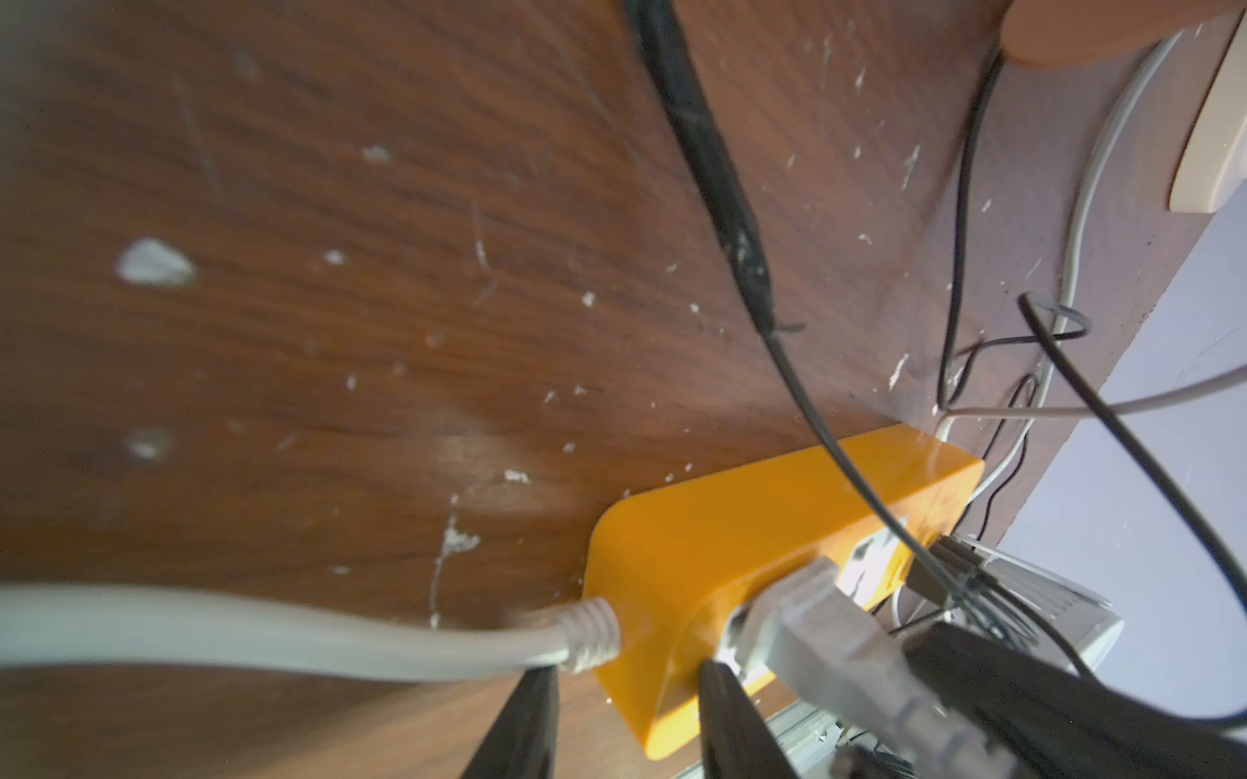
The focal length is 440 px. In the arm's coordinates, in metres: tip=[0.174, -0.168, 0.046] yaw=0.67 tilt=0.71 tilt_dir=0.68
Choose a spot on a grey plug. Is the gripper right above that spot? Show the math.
Grey plug: at (810, 621)
Spot straight below the gripper: (623, 655)
Gap right in the image ~ 0.031 m
Gap up in the image ~ 0.009 m
Image right, in the arm's axes = (cos(yaw), sin(yaw)) = (cos(0.67), sin(0.67)) = (0.784, 0.621)
Image up, in the arm's axes = (-sin(yaw), cos(yaw)) = (-0.621, 0.784)
Move = gap right * image right + gap up * image up = 0.031 * (0.784, 0.621) + 0.009 * (-0.621, 0.784) = (0.019, 0.026) m
Target = tip + move = (0.174, -0.168) + (0.019, 0.026) = (0.193, -0.142) m
Length of the move = sqrt(0.019**2 + 0.026**2) = 0.032 m
Lined up (within 0.02 m)? 0.032 >= 0.02, so no
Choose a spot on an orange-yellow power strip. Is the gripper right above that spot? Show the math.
Orange-yellow power strip: at (709, 540)
Spot straight below the gripper: (623, 655)
Gap right in the image ~ 0.023 m
Gap up in the image ~ 0.019 m
Image right, in the arm's axes = (cos(yaw), sin(yaw)) = (cos(0.67), sin(0.67)) = (0.784, 0.621)
Image up, in the arm's axes = (-sin(yaw), cos(yaw)) = (-0.621, 0.784)
Move = gap right * image right + gap up * image up = 0.023 * (0.784, 0.621) + 0.019 * (-0.621, 0.784) = (0.006, 0.029) m
Target = tip + move = (0.174, -0.168) + (0.006, 0.029) = (0.180, -0.139) m
Length of the move = sqrt(0.006**2 + 0.029**2) = 0.030 m
Lined up (within 0.02 m)? 0.030 >= 0.02, so no
